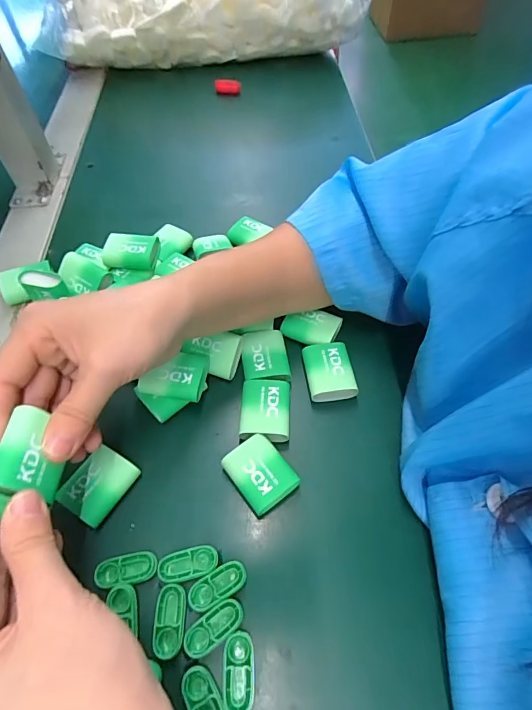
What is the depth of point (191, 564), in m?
0.233
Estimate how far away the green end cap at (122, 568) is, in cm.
23.4
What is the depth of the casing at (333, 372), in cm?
30.4
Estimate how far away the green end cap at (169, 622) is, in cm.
22.2
